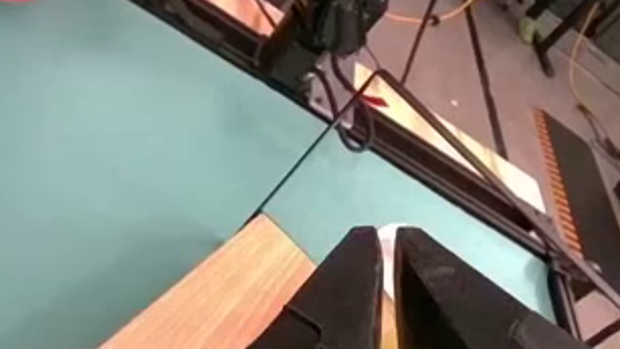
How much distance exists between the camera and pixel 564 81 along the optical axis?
469.6 cm

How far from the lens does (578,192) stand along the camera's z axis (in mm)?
3438

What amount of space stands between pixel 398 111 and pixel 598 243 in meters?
2.78

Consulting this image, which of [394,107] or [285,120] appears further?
[394,107]

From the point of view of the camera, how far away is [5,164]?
40.8cm

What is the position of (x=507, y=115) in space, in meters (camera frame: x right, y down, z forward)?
(1.101, -0.326, 3.584)

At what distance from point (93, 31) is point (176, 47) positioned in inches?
3.01

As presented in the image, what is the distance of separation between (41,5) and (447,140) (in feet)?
1.48

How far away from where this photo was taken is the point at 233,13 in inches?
26.68

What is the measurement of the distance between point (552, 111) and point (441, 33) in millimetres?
926

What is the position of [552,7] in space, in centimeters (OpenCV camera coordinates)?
(177.5, -122.7, 467.1)

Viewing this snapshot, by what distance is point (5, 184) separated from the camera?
15.75 inches

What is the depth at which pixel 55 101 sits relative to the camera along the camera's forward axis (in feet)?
1.53

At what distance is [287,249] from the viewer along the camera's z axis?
0.44 metres

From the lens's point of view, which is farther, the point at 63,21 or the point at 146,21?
the point at 146,21

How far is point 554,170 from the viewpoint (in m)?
3.46

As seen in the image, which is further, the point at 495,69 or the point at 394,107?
the point at 495,69

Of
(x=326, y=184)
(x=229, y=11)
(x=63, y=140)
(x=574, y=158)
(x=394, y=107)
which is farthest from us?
(x=574, y=158)

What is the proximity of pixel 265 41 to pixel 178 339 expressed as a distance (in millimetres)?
372

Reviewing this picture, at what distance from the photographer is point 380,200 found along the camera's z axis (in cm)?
61.8

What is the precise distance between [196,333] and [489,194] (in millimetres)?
470

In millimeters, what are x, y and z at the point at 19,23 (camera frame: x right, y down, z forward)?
(-217, -114, 495)

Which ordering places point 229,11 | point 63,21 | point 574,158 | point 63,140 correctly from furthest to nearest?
point 574,158 → point 229,11 → point 63,21 → point 63,140
